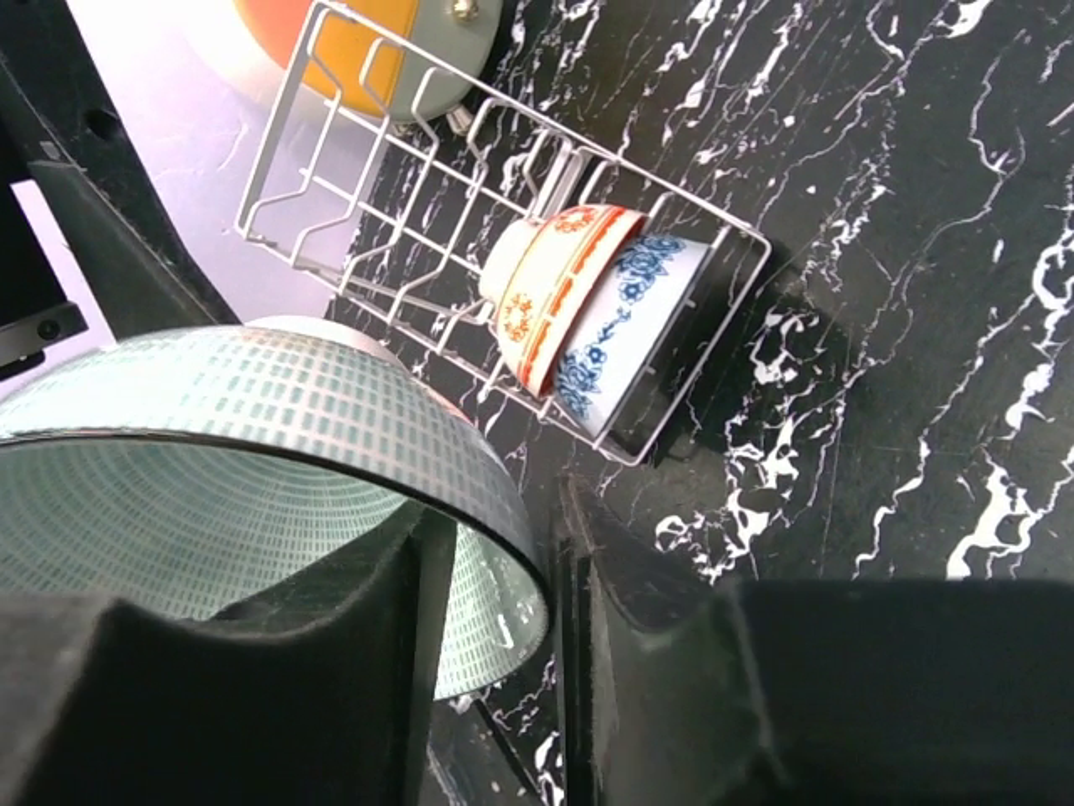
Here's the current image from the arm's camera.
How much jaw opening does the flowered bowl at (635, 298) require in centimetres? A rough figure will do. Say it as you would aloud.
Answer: four centimetres
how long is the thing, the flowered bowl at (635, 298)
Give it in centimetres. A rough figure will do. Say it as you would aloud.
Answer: ten centimetres
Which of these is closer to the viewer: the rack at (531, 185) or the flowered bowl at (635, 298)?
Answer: the flowered bowl
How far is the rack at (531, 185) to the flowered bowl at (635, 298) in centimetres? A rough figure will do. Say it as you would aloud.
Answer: twenty-eight centimetres
